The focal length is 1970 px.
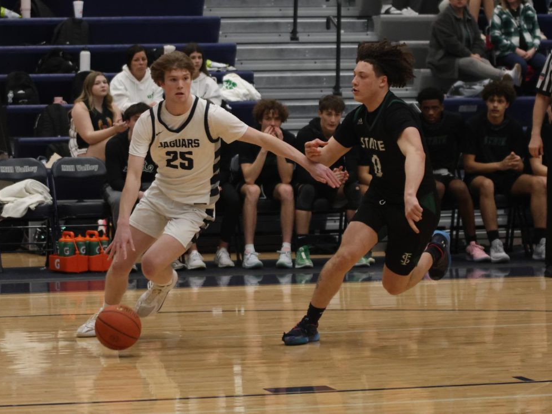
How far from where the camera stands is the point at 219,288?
15755 mm

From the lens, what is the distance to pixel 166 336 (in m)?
12.1

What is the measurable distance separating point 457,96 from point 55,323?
9409 millimetres

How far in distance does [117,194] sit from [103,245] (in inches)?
20.4

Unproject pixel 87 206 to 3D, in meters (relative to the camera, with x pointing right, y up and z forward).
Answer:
(-1.79, 0.01, 18.72)

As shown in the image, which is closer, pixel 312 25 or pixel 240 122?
pixel 240 122

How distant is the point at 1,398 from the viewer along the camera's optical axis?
9241 mm

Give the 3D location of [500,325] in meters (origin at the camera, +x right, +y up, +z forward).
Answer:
(1.43, -0.76, 12.58)

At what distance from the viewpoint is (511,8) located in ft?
74.2

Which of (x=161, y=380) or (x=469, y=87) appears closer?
(x=161, y=380)

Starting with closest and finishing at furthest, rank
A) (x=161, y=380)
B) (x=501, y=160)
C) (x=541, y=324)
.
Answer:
(x=161, y=380) < (x=541, y=324) < (x=501, y=160)

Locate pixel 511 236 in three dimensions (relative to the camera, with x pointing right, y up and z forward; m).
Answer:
(2.31, -0.29, 19.31)

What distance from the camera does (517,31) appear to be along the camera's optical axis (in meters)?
22.5

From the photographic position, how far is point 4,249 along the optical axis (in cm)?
1996

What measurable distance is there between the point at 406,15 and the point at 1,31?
5083mm

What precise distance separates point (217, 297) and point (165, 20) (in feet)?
29.2

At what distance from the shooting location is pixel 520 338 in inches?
464

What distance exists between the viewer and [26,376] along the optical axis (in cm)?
1011

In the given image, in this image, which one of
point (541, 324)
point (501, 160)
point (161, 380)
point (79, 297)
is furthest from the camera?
point (501, 160)

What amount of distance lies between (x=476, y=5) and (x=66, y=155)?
646 cm

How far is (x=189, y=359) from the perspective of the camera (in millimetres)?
10833

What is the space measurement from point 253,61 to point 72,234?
749 centimetres

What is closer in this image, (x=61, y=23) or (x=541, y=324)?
(x=541, y=324)
